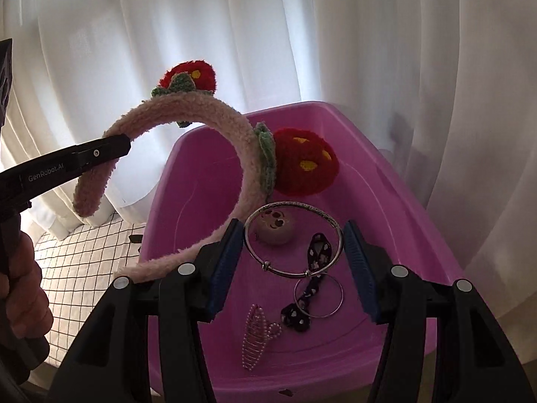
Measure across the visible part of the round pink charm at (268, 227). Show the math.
Actual span ≈ 6.2 cm
Edge pixels: (255, 228), (293, 226)
Span in the image = √((293 - 255)² + (228 - 226)²) = 38 px
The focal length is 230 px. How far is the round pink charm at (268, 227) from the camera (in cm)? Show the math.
Depth = focal length × actual span / span in the image = 230 × 6.2 / 38 = 37.5 cm
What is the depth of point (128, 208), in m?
0.407
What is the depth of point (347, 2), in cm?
24.2
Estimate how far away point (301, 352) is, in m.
0.241
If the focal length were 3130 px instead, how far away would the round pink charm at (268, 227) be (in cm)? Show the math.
Depth = focal length × actual span / span in the image = 3130 × 6.2 / 38 = 510.7 cm
